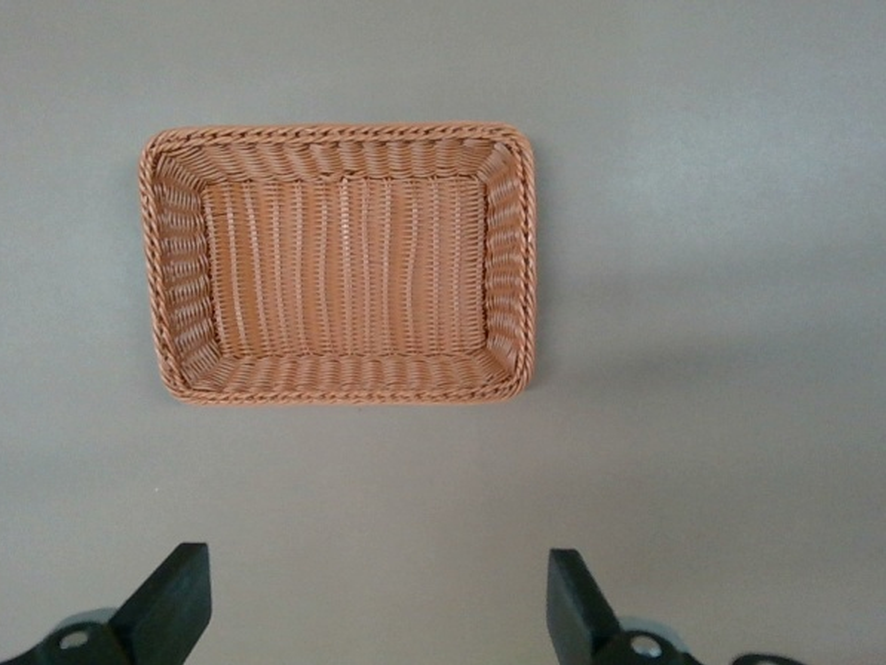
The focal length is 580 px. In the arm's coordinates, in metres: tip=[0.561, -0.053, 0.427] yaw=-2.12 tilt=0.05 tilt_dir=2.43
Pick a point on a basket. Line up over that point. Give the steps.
Basket: at (333, 263)
Where the gripper would land: (409, 368)
Offset right in the image ≈ -0.073 m
Offset up in the image ≈ 0.103 m
Image right, in the arm's axes = (cos(yaw), sin(yaw)) = (cos(-2.12), sin(-2.12)) = (-0.522, -0.853)
Image up, in the arm's axes = (-sin(yaw), cos(yaw)) = (0.853, -0.522)
Move = offset right · image right + offset up · image up = -0.073 · (-0.522, -0.853) + 0.103 · (0.853, -0.522) = (0.126, 0.009) m
New position = tip + move = (0.561, -0.053) + (0.126, 0.009) = (0.687, -0.044) m
Length of the move = √(0.126² + 0.009²) = 0.126 m
Lined up to begin with (within 0.02 m)? 0.126 ≥ 0.02, so no
